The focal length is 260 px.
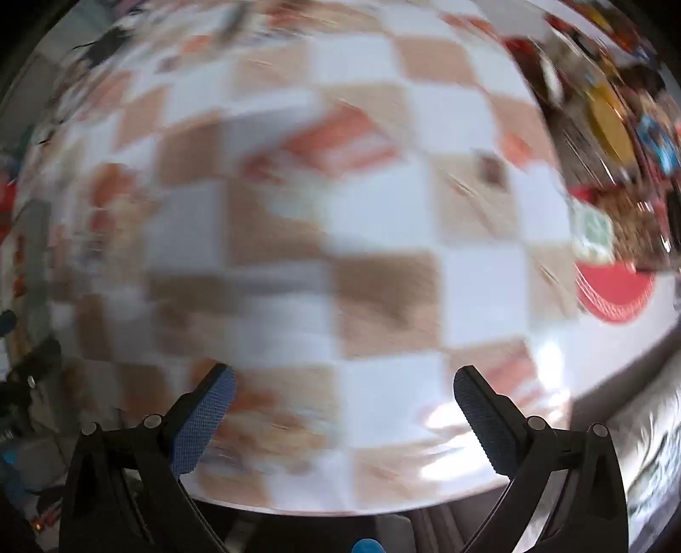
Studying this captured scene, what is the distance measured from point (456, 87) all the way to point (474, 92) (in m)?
0.019

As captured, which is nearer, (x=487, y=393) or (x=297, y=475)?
(x=487, y=393)

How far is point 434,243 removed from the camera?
0.180 meters

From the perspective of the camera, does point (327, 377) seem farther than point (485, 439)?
Yes

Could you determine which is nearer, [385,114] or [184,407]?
[184,407]

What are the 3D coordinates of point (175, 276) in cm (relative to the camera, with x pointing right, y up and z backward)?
(-13.7, 1.1, -18.4)

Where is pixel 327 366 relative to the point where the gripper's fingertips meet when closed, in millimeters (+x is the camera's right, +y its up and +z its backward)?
(-12, -19, -56)

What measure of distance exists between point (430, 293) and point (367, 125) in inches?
5.59

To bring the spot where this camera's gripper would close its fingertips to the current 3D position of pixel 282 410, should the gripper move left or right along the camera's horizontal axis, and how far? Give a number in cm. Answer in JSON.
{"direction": "left", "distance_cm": 4.8}

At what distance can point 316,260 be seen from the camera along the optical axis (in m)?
0.186

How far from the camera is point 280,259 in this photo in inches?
7.28

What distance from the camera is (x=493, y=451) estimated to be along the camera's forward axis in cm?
6.7

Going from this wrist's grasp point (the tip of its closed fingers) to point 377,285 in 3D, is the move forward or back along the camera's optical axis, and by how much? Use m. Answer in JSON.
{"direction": "forward", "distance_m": 0.054}

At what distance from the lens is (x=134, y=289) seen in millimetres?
187

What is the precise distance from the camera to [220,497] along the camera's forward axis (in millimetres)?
191

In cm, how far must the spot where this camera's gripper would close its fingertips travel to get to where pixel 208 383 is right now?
6.7

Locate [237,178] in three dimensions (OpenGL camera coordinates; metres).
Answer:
(-0.084, 0.091, -0.186)

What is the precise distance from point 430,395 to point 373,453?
2.61 inches

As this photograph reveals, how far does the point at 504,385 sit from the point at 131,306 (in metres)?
0.338

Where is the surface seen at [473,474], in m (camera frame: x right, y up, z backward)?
(0.122, -0.171, -0.177)

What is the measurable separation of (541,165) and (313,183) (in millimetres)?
210

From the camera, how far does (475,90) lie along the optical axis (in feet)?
0.562

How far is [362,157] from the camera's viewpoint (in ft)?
0.601

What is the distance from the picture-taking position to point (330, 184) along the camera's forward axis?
185 mm

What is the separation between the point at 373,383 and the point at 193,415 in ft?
0.442
